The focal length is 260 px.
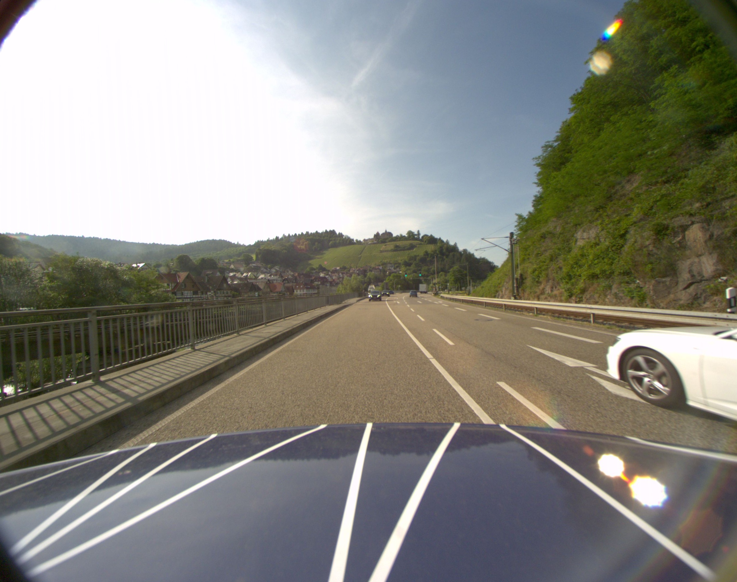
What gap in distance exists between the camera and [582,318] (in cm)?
1189

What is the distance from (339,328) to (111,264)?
4916 centimetres

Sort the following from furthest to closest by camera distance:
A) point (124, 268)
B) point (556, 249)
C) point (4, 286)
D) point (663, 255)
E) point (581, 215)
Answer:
1. point (124, 268)
2. point (4, 286)
3. point (556, 249)
4. point (581, 215)
5. point (663, 255)

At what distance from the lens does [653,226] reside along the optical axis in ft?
45.2

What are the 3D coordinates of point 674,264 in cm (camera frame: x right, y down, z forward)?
(1560, -150, 1326)

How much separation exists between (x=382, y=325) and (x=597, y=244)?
1786cm

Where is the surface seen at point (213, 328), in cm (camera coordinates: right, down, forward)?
(-445, 97, 735)

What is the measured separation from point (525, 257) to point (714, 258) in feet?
68.8

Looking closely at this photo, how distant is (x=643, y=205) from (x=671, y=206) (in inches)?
48.9

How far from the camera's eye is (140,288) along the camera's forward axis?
155ft

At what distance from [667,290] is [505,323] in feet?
31.7

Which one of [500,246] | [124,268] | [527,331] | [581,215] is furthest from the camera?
[124,268]

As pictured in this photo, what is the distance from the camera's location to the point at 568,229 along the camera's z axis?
21.9 meters

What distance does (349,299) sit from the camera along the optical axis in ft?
135

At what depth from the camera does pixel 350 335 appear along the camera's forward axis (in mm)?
9774

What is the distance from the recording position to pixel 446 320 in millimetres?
13040

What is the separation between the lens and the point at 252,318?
9.75 m

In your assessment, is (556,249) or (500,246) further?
(500,246)

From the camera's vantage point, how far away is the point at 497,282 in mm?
37253

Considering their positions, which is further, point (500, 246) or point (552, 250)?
point (500, 246)

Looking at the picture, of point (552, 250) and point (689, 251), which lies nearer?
point (689, 251)

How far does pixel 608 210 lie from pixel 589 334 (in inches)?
631

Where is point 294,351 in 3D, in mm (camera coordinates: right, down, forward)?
(-2156, 1648, 7446)
